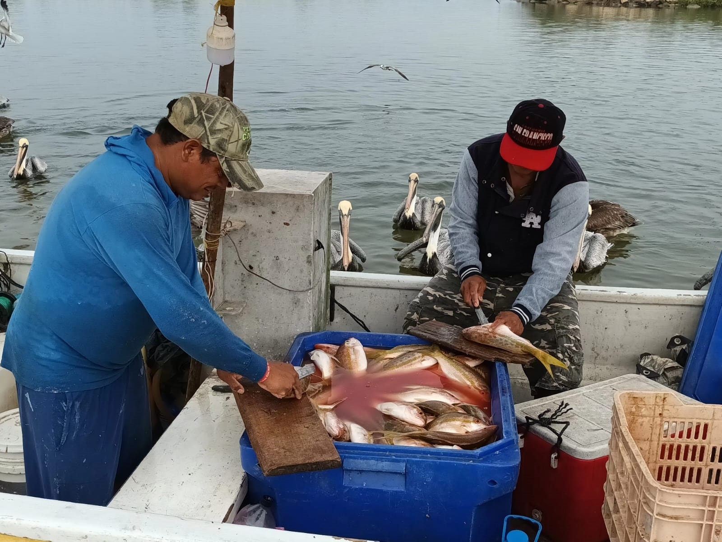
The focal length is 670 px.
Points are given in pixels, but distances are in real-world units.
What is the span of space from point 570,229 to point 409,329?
4.01 ft

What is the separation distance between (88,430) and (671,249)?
11.7 metres

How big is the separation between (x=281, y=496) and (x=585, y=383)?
2780mm

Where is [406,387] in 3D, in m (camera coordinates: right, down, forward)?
(0.23, 0.59, 3.43)

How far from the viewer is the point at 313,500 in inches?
108

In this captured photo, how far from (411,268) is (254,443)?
884 cm

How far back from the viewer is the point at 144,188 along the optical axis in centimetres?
237

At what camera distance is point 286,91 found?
2353 centimetres

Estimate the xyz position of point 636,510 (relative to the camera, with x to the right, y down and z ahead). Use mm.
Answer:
(868, 754, 2125)

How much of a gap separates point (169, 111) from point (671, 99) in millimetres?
23068

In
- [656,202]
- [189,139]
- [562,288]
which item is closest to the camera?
[189,139]

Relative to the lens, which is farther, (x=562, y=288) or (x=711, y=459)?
(x=562, y=288)

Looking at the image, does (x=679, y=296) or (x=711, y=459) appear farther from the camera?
(x=679, y=296)

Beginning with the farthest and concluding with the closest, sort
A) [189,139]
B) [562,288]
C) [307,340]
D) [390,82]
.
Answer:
[390,82], [562,288], [307,340], [189,139]

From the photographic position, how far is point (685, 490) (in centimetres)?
194

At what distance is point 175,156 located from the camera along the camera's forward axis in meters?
2.52

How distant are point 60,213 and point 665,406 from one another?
234 centimetres

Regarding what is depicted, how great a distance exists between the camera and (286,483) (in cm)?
272

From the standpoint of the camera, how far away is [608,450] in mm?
3068

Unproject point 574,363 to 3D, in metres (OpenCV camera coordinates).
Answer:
(1.24, 0.54, 3.91)

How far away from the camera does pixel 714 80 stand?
24.6 m

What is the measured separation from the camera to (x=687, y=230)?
13188mm

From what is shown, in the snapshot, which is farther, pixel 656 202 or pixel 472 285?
pixel 656 202
